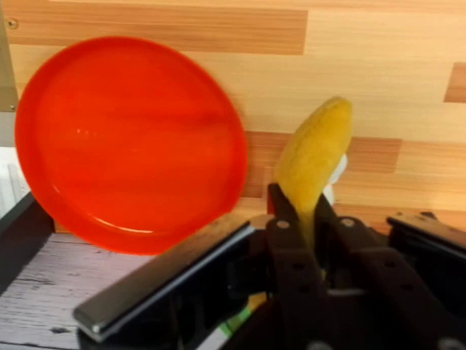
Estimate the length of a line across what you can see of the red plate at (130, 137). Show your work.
True size: about 18.8 cm
Edge pixels: (35, 198), (219, 86)
Size in the image = sqrt((219 - 35)^2 + (198 - 86)^2) = 215 px
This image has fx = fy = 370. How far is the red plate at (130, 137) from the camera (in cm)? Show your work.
Depth = focal length * true size / size in the image = 370 * 18.8 / 215 = 32.4 cm
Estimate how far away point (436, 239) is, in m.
0.12
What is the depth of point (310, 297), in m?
0.09
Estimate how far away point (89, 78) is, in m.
0.31
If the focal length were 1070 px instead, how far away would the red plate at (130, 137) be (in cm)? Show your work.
Depth = focal length * true size / size in the image = 1070 * 18.8 / 215 = 93.6 cm
